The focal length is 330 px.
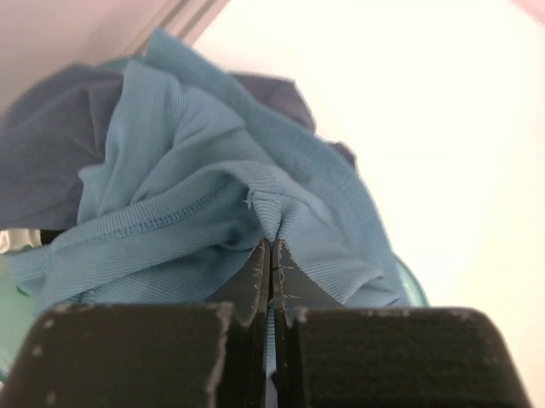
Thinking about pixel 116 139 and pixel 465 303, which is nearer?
pixel 116 139

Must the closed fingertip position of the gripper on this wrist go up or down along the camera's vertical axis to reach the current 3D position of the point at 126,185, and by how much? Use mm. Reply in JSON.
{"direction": "up", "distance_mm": 30}

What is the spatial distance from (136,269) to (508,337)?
1.368ft

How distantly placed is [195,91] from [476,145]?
36.2cm

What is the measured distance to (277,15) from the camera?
39.0 centimetres

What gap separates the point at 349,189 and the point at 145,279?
0.510 ft

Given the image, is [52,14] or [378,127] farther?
[378,127]

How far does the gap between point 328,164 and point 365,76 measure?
20.8cm

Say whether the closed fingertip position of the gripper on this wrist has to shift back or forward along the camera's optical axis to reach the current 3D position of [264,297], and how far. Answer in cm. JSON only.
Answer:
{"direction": "back", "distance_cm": 6.3}

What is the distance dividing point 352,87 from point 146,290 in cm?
32.8

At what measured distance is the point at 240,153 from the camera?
8.75 inches

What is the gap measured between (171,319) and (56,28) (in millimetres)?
334

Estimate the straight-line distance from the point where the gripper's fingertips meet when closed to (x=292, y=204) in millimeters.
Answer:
45

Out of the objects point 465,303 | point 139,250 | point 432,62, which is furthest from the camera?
point 432,62

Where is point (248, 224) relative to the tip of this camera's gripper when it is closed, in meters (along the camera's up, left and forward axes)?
(0.007, 0.014, 0.047)

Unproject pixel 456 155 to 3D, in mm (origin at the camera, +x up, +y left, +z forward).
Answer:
(64, -223, 408)

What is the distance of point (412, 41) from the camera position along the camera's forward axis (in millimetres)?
424

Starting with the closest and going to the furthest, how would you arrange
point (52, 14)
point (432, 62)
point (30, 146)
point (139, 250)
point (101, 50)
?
point (139, 250) → point (30, 146) → point (52, 14) → point (101, 50) → point (432, 62)

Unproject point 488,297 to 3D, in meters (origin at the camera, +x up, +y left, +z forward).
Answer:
(-0.106, -0.248, 0.383)

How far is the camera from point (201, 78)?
25.2 cm

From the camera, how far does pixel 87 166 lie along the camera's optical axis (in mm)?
210

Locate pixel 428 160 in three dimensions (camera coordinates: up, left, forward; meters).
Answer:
(0.056, -0.185, 0.399)

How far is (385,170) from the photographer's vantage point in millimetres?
384

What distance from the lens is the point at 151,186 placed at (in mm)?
194

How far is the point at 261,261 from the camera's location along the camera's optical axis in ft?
0.364

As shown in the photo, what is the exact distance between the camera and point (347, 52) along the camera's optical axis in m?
0.401
